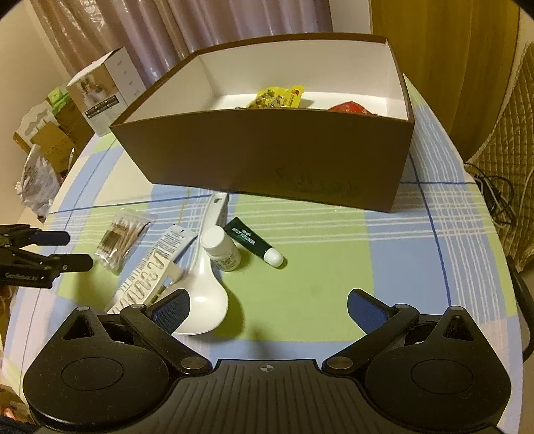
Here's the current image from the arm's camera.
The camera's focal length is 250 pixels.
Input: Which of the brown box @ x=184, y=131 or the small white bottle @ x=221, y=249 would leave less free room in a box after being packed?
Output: The brown box.
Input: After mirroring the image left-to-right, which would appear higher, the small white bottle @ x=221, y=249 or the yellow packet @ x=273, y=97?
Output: The yellow packet.
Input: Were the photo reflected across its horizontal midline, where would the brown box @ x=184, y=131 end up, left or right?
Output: Left.
